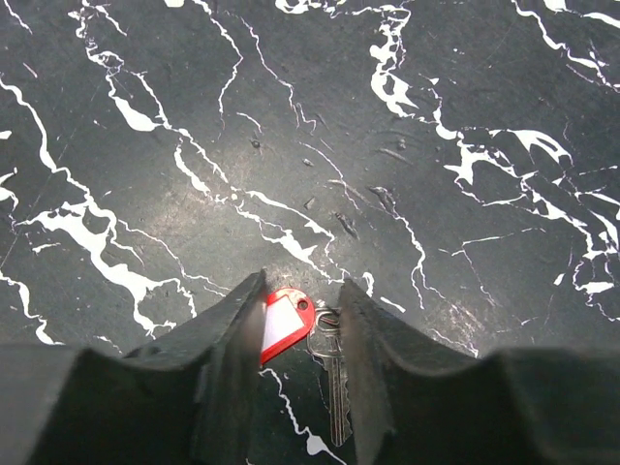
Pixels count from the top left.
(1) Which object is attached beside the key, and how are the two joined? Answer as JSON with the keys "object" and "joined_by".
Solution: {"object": "red tag with a white label", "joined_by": "ring"}
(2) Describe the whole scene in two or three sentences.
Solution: A black surface with jagged white veins, like marble, fills the view. Near the bottom centre, a key and a red tag with a white label are joined by a ring. Two dark, blurry gripper fingers reach in from the bottom edge on either side of them.
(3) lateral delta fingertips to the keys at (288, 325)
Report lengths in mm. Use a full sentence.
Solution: The off-center distance of the keys at (288, 325) from the gripper centerline is 4 millimeters left.
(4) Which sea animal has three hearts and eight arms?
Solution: The octopus has three hearts and eight arms.
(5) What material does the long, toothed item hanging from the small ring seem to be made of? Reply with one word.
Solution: Metal
